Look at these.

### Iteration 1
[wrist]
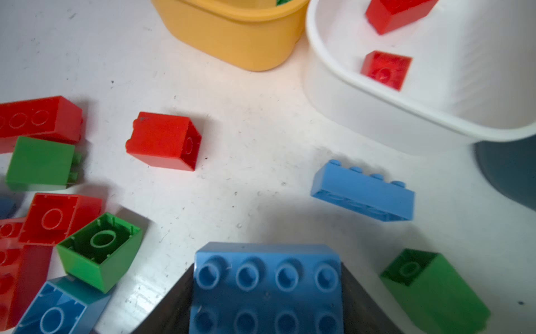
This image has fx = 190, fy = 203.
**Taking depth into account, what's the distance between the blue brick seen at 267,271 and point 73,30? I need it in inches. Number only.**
11.9

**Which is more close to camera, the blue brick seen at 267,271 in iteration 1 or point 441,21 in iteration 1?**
blue brick seen at 267,271 in iteration 1

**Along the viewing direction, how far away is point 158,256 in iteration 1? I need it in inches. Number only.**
5.6


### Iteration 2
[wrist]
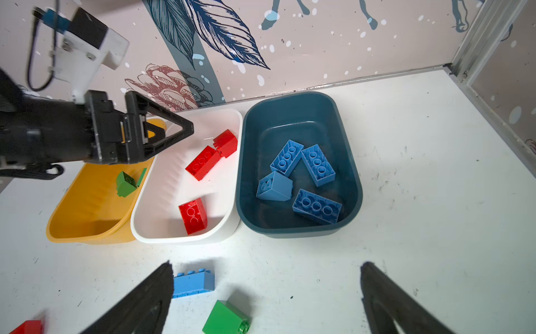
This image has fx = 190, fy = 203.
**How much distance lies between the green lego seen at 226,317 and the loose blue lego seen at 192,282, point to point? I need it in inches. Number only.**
2.4

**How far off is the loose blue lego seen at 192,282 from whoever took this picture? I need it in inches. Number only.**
9.7

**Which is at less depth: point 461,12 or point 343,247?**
point 343,247


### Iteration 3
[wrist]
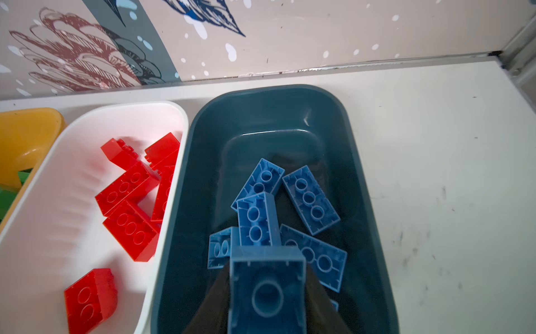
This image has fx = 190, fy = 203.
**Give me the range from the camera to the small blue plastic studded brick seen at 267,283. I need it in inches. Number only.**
2.8

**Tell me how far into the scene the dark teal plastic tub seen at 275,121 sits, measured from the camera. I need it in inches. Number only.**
9.8

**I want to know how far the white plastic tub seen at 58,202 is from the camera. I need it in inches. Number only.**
8.3

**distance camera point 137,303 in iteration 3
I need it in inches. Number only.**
7.6

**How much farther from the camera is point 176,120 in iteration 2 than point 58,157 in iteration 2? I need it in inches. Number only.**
2.2

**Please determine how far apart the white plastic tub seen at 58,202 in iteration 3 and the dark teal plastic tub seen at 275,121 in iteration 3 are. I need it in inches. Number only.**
10.5

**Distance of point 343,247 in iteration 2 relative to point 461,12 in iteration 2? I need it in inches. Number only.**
18.7

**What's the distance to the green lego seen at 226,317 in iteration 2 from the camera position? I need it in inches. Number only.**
8.6

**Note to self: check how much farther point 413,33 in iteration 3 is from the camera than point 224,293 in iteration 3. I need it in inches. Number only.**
8.6

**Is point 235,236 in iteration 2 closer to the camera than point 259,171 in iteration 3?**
no

